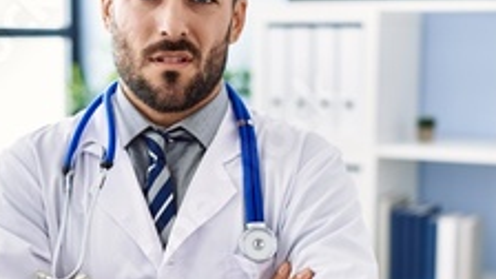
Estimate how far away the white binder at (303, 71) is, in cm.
318.9
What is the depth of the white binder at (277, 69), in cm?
322.7
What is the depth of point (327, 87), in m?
3.164
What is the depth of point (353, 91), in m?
3.117
